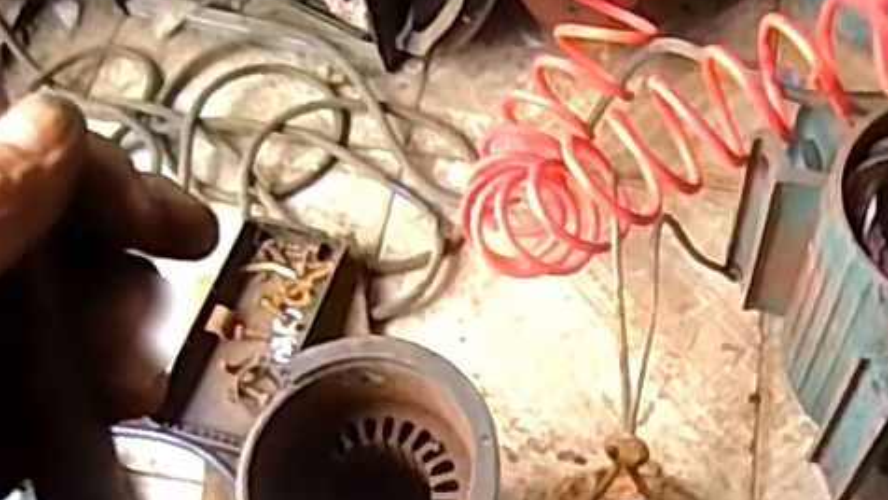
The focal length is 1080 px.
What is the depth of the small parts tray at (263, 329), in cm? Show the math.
Edge pixels: (316, 229), (207, 447)
Actual span ≈ 18.2 cm
Span in the image = √((316 − 207)² + (447 − 229)²) = 244 px
Distance from the camera = focal length × actual span ÷ span in the image = 1080 × 18.2 ÷ 244 = 80.6 cm
